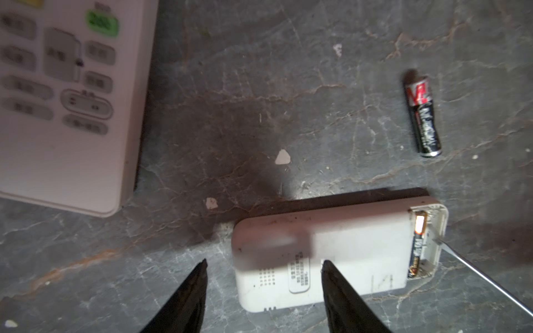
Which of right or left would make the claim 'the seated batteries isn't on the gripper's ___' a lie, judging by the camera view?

right

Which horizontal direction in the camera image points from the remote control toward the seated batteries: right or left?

right

